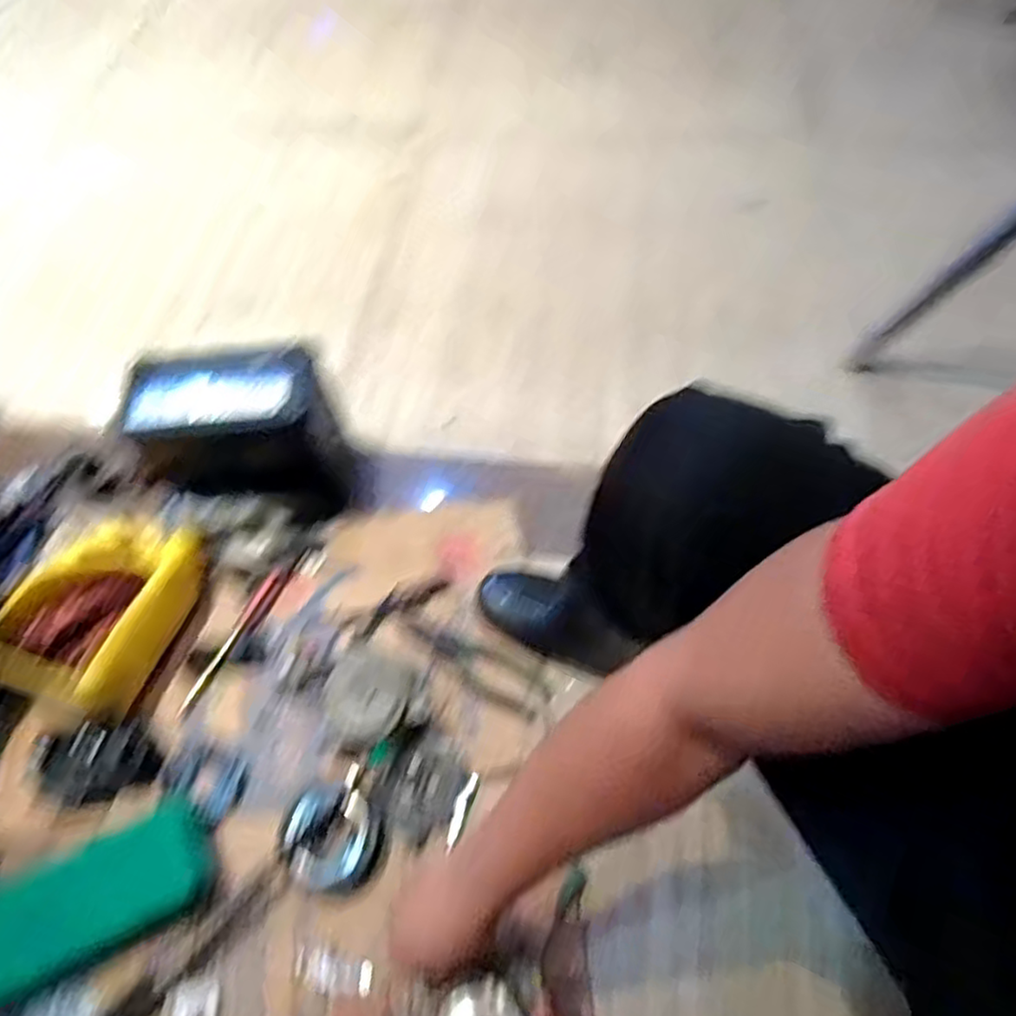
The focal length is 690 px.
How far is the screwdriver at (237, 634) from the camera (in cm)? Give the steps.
Edge pixels: (289, 568), (178, 713)
Physical span parallel to the image plane ≈ 22.4 cm
Span in the image = √((289 − 178)² + (713 − 568)²) = 183 px
Distance = focal length × physical span / span in the image = 690 × 22.4 / 183 = 84.5 cm
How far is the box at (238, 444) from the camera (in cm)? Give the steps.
Edge pixels: (118, 432), (344, 432)
Physical span parallel to the image plane ≈ 29.6 cm
Span in the image = 344 − 118 = 226 px
Distance = focal length × physical span / span in the image = 690 × 29.6 / 226 = 90.4 cm
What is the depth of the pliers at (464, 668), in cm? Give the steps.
Edge pixels: (400, 622), (552, 699)
Physical span parallel to the image plane ≈ 20.2 cm
Span in the image = √((552 − 400)² + (699 − 622)²) = 170 px
Distance = focal length × physical span / span in the image = 690 × 20.2 / 170 = 82.0 cm
